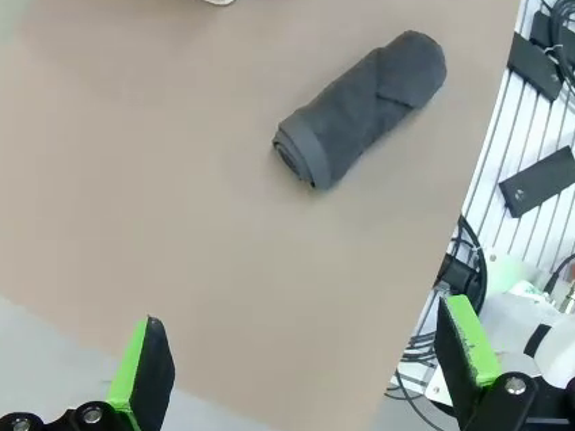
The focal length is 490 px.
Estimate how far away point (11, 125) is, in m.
0.552
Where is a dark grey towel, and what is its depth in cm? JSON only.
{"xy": [328, 133], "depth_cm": 46.6}
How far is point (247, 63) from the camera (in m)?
0.557
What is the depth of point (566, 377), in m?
0.402
